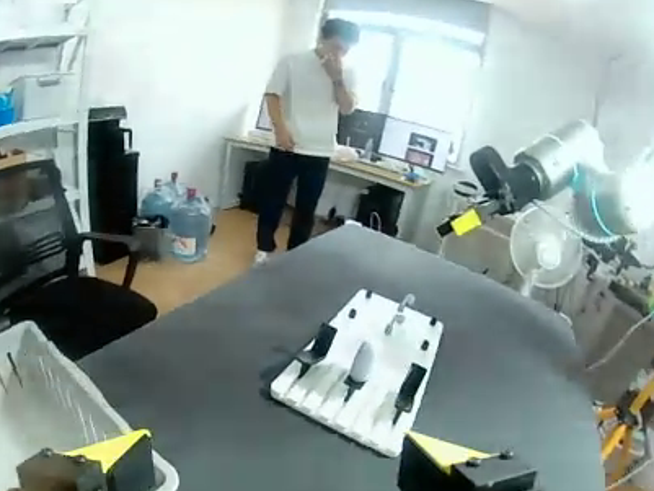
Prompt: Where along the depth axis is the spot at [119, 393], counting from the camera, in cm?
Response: 27.9 centimetres.

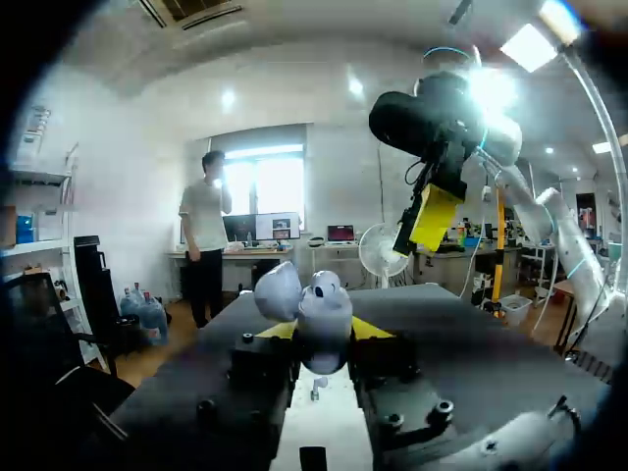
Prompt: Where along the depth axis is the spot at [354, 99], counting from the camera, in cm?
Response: 219.2 centimetres.

